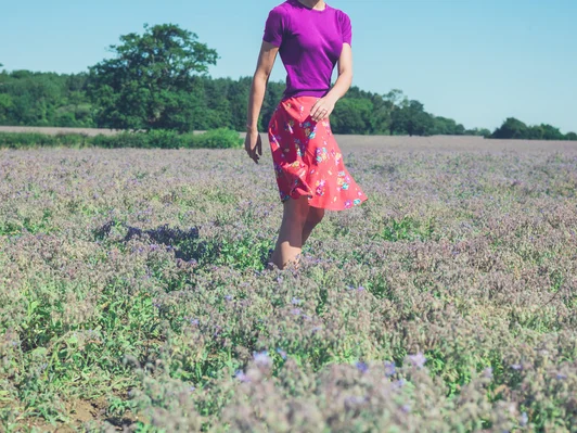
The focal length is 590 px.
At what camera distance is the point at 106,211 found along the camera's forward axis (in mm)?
7075

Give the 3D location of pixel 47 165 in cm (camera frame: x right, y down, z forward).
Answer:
(-475, -100, 1161)

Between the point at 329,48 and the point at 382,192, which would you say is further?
the point at 382,192

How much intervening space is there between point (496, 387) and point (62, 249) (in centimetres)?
337

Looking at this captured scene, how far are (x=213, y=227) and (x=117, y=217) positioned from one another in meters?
1.47

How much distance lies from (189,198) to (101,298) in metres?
4.56

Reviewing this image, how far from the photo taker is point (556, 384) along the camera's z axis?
7.13 feet

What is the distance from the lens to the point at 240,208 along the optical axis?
23.2ft

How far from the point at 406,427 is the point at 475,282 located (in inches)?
91.7

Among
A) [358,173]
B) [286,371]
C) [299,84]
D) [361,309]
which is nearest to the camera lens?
[286,371]

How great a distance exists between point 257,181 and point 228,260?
5.81 meters

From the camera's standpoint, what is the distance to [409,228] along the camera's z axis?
21.5 feet

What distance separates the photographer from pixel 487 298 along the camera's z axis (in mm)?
3384

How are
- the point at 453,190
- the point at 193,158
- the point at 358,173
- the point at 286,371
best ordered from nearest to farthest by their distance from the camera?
the point at 286,371, the point at 453,190, the point at 358,173, the point at 193,158

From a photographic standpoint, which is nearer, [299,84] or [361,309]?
[361,309]

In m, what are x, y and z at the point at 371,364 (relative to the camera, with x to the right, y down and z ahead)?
(0.27, 0.48, 1.91)

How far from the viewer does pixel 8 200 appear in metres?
7.20

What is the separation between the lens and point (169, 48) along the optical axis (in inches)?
1832

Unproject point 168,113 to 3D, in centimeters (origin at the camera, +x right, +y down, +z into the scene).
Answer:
(-925, -796, 4547)

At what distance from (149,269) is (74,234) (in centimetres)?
167

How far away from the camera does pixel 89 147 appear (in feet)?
84.5

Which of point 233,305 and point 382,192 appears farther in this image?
point 382,192

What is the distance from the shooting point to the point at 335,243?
510cm
